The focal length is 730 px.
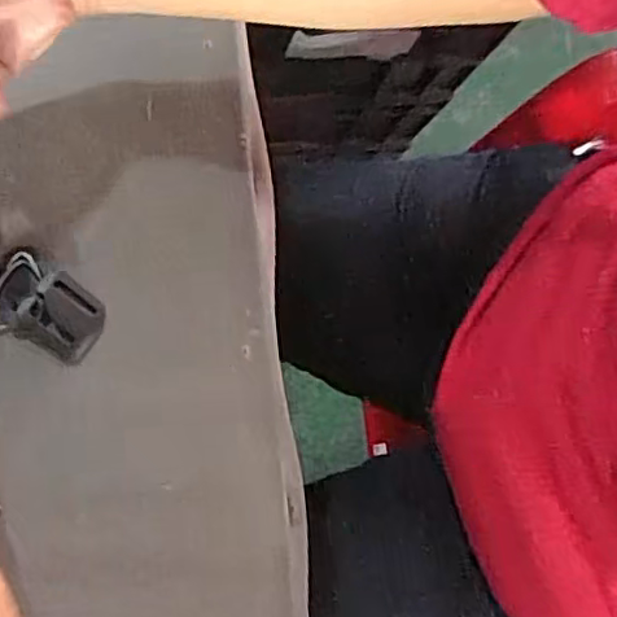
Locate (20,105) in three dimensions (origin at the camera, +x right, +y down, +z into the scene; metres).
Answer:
(-0.159, -0.112, 0.369)

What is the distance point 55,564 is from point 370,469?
255mm

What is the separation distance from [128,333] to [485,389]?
191mm

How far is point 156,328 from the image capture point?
14.80 inches

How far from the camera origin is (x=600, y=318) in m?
0.363

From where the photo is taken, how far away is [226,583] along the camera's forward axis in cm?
35.4

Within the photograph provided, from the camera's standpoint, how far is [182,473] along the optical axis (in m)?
0.358

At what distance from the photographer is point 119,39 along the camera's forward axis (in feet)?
1.299

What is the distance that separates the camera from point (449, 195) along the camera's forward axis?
20.83 inches

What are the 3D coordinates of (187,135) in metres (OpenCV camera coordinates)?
(-0.070, -0.096, 0.391)

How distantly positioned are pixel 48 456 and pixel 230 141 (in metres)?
0.192

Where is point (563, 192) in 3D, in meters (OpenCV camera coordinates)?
(0.129, -0.064, 0.429)

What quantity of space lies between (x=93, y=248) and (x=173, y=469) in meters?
0.123

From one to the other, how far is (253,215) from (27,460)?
0.175 metres

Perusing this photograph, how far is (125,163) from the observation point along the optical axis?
15.08 inches

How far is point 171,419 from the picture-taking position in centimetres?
36.1

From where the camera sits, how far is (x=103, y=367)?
36.2 cm
